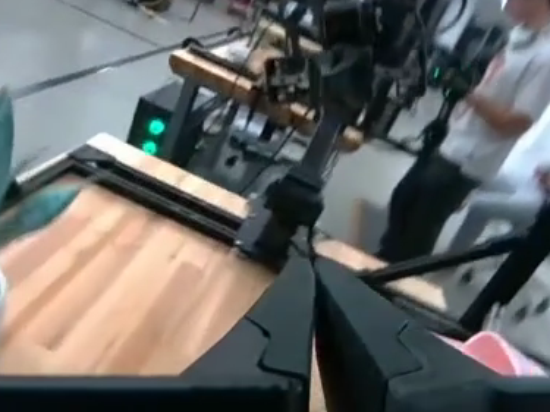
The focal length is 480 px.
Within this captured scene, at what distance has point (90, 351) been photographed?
53.4cm

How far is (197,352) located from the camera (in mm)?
593

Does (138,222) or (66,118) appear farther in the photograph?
(66,118)

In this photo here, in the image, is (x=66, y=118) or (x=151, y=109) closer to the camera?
(x=151, y=109)

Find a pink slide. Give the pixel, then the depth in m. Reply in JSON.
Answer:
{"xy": [502, 358], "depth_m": 0.463}

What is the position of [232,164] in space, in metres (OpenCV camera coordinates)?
(-0.268, -0.260, 3.004)

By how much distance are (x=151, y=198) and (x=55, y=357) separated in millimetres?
370

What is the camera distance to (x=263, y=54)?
2.14m

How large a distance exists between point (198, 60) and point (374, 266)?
4.312 ft

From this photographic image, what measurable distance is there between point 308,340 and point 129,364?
519 mm

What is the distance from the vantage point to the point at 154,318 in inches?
24.14

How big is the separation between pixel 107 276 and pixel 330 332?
61.5 cm

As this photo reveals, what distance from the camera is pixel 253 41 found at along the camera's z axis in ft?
7.77

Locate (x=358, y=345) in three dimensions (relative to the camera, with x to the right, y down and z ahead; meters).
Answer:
(0.012, 0.020, 0.067)

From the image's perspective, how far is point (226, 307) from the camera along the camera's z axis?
2.258 feet

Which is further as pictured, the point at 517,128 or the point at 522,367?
the point at 517,128

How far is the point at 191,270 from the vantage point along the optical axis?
0.73 m

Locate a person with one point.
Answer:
(525, 65)

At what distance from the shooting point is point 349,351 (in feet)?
0.23
